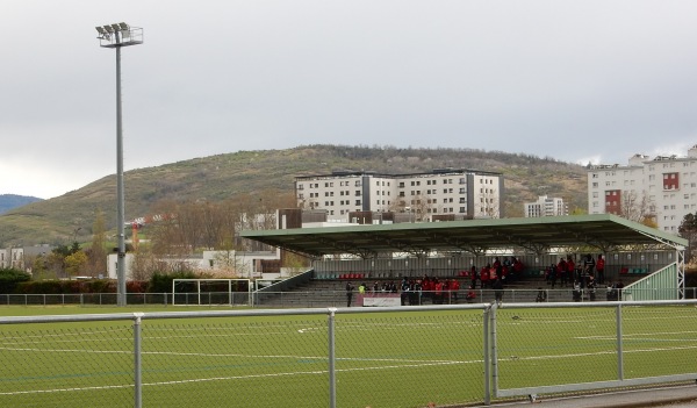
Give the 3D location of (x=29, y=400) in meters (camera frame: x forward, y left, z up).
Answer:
(16.95, 4.54, -2.80)

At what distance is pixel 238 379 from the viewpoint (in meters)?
19.6

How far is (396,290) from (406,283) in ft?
2.14

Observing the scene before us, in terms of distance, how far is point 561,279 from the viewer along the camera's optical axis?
6444cm

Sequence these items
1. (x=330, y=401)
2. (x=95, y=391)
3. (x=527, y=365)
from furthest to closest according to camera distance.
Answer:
(x=527, y=365)
(x=95, y=391)
(x=330, y=401)

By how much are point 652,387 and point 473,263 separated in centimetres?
5555

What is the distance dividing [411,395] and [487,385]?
2136mm

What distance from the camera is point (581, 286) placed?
206 ft

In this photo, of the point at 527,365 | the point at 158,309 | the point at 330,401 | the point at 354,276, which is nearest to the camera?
the point at 330,401

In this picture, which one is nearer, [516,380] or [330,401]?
[330,401]

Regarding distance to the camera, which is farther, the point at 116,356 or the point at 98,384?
the point at 116,356

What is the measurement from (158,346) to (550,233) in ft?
136

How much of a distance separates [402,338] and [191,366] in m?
4.79

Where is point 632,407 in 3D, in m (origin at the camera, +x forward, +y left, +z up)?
(15.62, -3.73, -2.67)

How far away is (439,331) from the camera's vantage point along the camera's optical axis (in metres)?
28.7

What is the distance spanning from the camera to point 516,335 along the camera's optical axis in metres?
22.6

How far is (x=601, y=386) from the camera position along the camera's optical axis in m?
16.7

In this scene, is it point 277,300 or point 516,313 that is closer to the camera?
point 516,313

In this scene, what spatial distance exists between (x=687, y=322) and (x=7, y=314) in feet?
138

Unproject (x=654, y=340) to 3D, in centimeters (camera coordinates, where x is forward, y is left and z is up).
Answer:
(2531, -651, -289)

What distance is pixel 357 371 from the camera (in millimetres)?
21125

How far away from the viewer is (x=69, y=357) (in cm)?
2531

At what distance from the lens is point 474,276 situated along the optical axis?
67125 mm
